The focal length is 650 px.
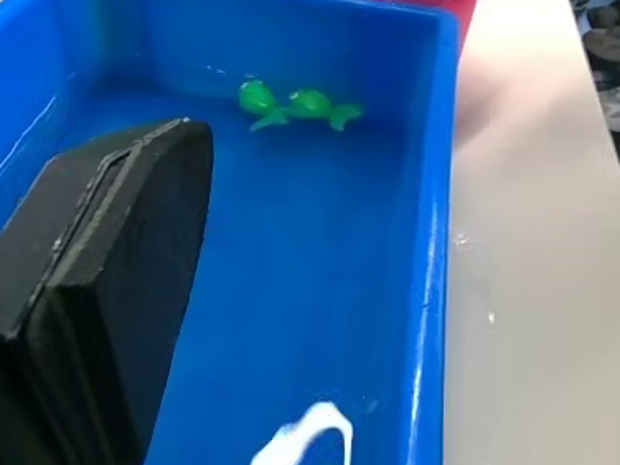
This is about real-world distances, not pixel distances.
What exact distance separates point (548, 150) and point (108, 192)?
1.104ft

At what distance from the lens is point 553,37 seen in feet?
1.559

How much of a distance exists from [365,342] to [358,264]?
40mm

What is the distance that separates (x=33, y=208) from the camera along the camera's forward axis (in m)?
0.069

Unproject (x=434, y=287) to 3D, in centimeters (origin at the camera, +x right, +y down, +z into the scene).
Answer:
(3.7, 1.6, 19.2)

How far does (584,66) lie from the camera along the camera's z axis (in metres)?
0.444

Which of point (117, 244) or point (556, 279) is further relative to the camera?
point (556, 279)

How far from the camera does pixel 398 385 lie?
181 mm

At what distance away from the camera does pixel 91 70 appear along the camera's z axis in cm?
34.4

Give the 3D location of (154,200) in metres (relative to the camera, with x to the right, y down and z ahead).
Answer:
(-0.017, -0.004, 0.074)

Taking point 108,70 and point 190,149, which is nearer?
point 190,149

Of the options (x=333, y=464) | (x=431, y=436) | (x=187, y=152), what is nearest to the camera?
(x=187, y=152)

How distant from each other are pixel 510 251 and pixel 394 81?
0.107 meters

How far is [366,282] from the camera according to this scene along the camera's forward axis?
0.277 m

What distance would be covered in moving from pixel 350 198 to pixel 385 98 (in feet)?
0.216

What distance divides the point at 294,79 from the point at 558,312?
6.95 inches

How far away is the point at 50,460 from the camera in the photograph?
0.069 m

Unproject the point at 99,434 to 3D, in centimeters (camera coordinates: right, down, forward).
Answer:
(-2.1, 2.0, 7.1)

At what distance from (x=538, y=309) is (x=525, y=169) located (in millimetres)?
102

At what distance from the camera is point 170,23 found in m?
0.342

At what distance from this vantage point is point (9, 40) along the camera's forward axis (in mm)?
284

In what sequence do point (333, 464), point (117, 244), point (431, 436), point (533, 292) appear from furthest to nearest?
1. point (533, 292)
2. point (333, 464)
3. point (431, 436)
4. point (117, 244)

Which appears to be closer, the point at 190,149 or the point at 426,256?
the point at 190,149
